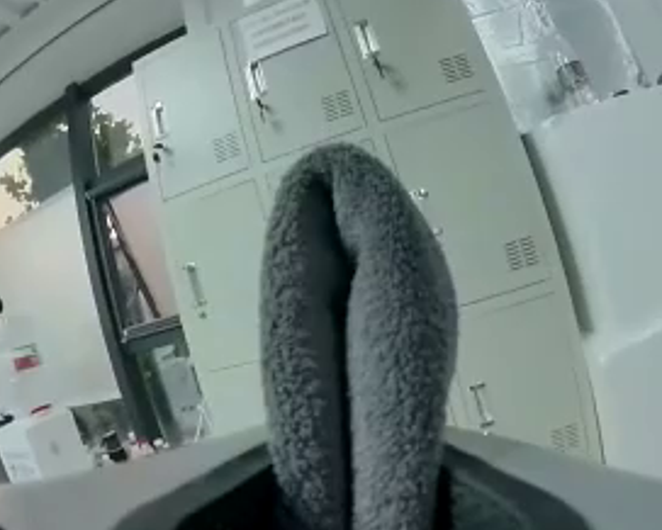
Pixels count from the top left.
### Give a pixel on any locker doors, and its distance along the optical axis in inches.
(512,212), 28 in

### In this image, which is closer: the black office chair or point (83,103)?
Not in this picture.

